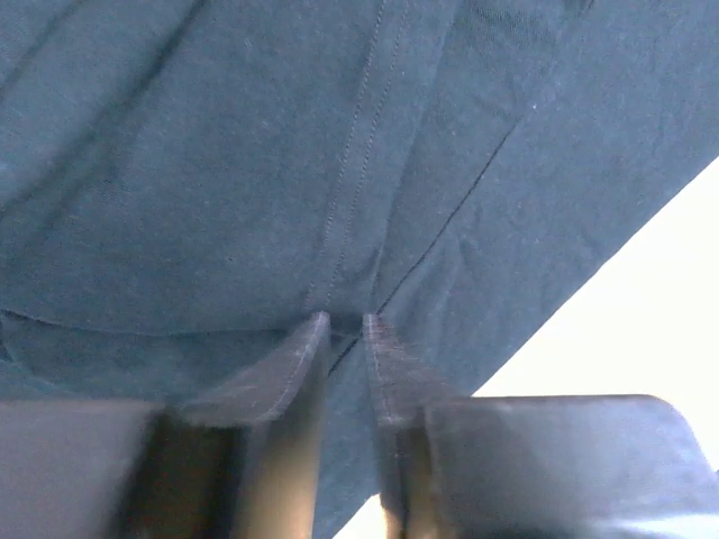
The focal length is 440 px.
What's the depth of point (243, 390) in this frame (inches)? About 3.5 inches.
Determine the distance from point (339, 495) to point (561, 248). Report lengths in inches. About 5.7 inches.
Tell me how far it is between point (676, 237) and point (548, 239). Report lengths in inches. About 3.0 inches.
For this image, is the camera closer to point (299, 244) or not, when compared with point (676, 237)? True or false? True.
Relative to the camera, is point (561, 248) nearer than point (69, 378)? True or false? False.
camera to point (339, 495) distance pls
Report lengths in inches. About 7.8 inches.
